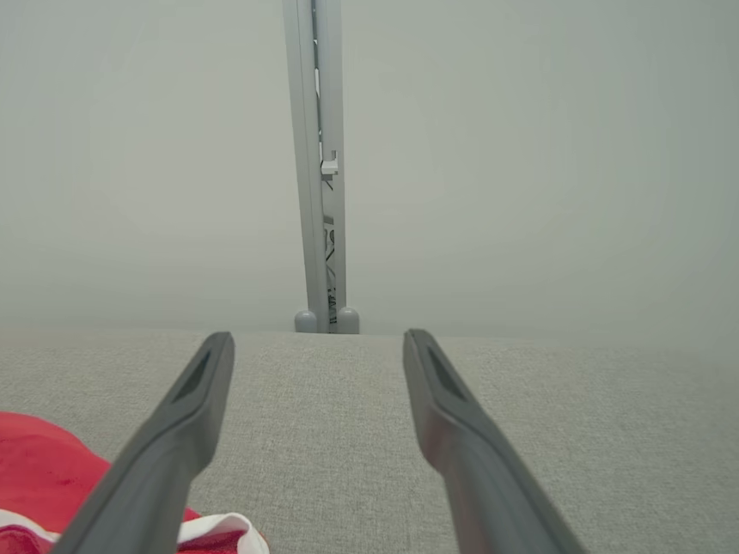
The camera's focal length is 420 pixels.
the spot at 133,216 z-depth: 65.6cm.
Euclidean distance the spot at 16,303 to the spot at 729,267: 120.7cm.
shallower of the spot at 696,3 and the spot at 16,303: The spot at 696,3.
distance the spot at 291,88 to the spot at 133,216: 32.7cm.
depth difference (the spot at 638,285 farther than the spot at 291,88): 11.5cm.
